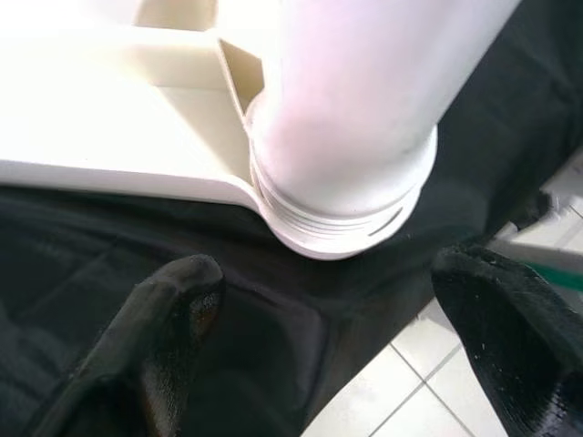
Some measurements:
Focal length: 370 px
### Who is nearer to the camera, pixel (x=307, y=237) or pixel (x=153, y=325)?
Pixel (x=153, y=325).

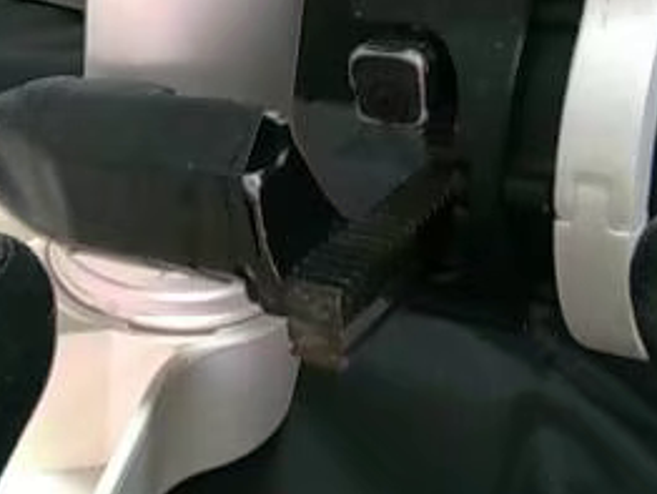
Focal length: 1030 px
### Who is nearer to the camera, pixel (x=51, y=206) or pixel (x=608, y=394)?
Pixel (x=51, y=206).

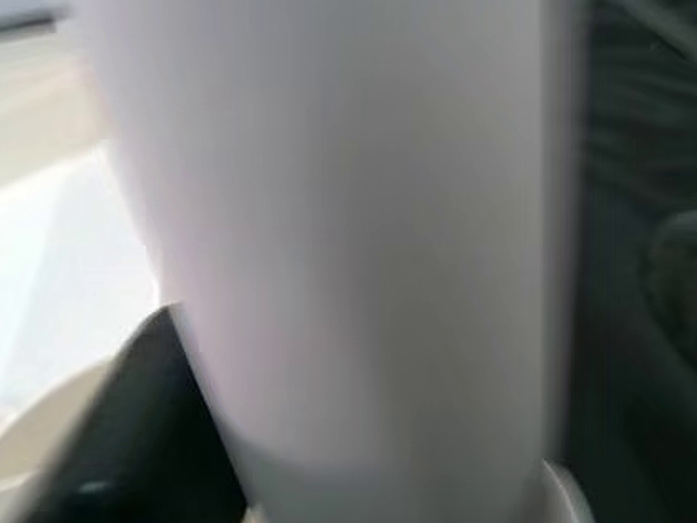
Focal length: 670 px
### Who is nearer to the camera, pixel (x=367, y=259) or pixel (x=689, y=289)?
Pixel (x=367, y=259).

